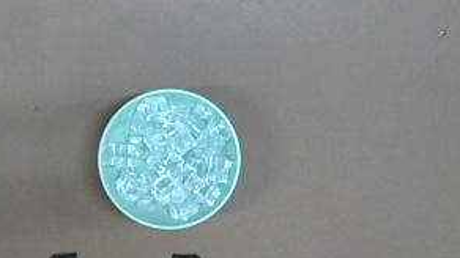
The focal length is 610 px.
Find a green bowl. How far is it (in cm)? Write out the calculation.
Pixel: (117, 129)
Edges: (98, 158), (240, 158)
Span in the image = 240 - 98 = 142 px
True span ≈ 13.4 cm
Distance = focal length * true span / span in the image = 610 * 13.4 / 142 = 57.6 cm
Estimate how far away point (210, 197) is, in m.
0.578
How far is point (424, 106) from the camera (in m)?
0.622
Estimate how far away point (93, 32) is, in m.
0.615
